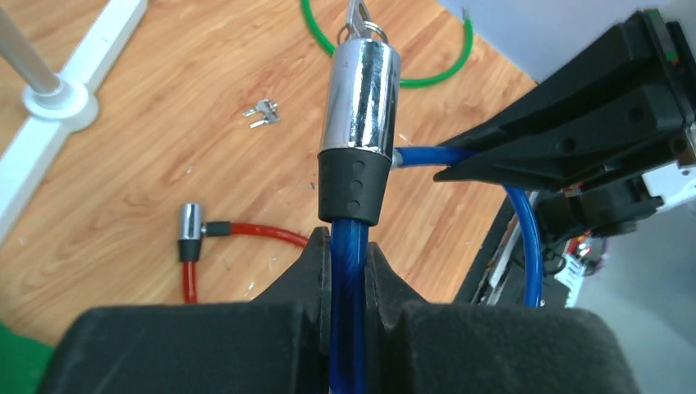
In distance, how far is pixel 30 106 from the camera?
1.154ft

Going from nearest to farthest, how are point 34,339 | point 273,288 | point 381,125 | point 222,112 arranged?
point 273,288 < point 381,125 < point 34,339 < point 222,112

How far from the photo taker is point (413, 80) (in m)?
0.548

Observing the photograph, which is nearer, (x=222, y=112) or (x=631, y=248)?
(x=222, y=112)

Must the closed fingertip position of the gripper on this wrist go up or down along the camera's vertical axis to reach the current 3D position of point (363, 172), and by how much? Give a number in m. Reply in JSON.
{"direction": "up", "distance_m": 0.027}

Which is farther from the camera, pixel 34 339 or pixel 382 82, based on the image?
pixel 34 339

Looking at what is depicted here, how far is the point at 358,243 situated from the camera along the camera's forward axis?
0.359 ft

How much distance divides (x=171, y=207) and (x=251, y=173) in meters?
0.096

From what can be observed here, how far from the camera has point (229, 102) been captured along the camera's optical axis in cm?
45.1

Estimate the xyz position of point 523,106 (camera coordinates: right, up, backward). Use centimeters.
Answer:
(9.8, 5.4, -20.3)

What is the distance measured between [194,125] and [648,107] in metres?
0.426

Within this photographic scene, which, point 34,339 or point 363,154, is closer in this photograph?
point 363,154

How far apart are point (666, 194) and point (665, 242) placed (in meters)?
0.297

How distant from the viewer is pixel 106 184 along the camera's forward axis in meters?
0.375

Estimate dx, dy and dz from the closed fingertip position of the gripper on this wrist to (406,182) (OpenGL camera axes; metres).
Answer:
(0.073, 0.043, -0.341)

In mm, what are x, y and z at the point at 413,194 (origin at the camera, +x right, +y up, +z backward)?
(81, 9, -488)

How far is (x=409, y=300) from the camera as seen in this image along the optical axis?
8.4 centimetres

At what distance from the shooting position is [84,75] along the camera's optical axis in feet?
1.259

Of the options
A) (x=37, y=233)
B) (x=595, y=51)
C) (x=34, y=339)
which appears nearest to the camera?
(x=595, y=51)

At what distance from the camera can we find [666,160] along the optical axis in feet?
0.584

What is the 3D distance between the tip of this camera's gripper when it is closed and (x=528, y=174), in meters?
0.148

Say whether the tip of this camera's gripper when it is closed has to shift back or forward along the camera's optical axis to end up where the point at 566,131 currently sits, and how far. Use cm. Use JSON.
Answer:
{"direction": "forward", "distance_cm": 3.8}

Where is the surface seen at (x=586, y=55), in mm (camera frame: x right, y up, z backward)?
(118, 74, -178)

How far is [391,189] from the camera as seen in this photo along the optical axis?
47.9 cm

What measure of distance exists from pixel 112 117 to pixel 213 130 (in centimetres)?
10.9

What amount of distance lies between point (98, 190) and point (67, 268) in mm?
82

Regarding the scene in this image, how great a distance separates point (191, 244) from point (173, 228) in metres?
0.039
